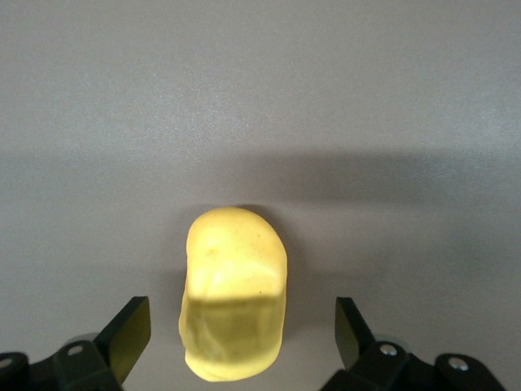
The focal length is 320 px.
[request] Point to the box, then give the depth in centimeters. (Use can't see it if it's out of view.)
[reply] can't see it
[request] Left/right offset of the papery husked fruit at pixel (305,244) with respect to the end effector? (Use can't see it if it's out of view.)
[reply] can't see it
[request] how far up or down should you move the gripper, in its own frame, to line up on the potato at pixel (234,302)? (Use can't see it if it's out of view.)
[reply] Up: 1.6 centimeters
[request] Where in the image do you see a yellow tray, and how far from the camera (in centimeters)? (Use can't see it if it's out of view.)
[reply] can't see it
